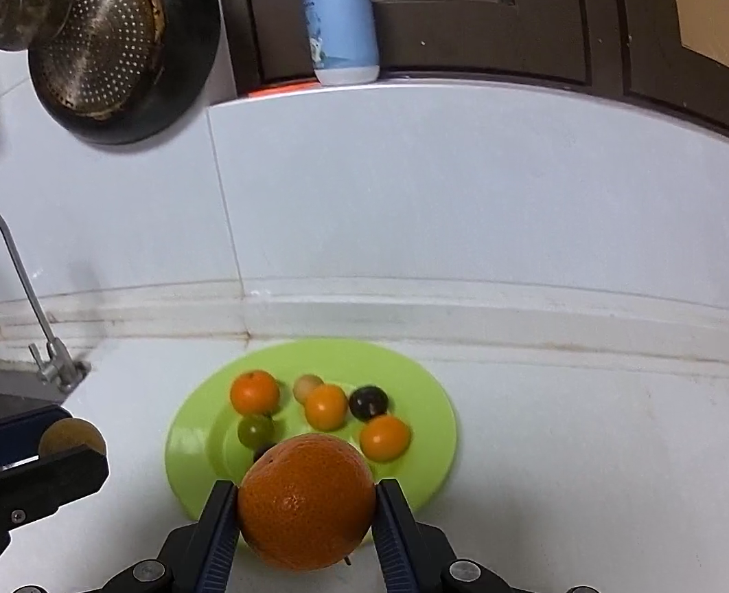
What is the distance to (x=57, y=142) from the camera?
37.0cm

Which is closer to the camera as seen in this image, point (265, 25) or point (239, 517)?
point (239, 517)

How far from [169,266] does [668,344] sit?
565 mm

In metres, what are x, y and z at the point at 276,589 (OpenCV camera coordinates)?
(-0.048, 0.169, 0.200)

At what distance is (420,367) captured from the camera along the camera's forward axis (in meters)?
0.353

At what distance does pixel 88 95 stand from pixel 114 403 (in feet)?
1.015

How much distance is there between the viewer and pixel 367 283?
1.385ft

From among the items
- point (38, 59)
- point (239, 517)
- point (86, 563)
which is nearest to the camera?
point (239, 517)

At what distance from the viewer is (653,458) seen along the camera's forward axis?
10.69 inches

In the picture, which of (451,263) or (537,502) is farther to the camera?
(451,263)

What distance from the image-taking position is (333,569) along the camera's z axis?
213 millimetres

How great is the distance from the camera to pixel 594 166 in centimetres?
33.5

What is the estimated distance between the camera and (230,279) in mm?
439

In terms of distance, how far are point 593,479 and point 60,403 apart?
534 millimetres

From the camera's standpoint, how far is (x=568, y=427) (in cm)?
31.1

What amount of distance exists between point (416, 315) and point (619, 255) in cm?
22.1

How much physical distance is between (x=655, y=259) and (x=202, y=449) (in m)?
0.460

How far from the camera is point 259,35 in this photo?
37.3 cm

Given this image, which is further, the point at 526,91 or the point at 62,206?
the point at 62,206

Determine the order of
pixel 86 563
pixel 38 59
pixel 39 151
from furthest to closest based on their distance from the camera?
pixel 39 151 > pixel 38 59 > pixel 86 563

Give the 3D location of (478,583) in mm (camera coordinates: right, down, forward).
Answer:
(24, 52, 65)

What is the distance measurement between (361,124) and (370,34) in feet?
0.291

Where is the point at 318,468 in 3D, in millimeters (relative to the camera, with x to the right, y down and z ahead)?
(-11, 42, 97)
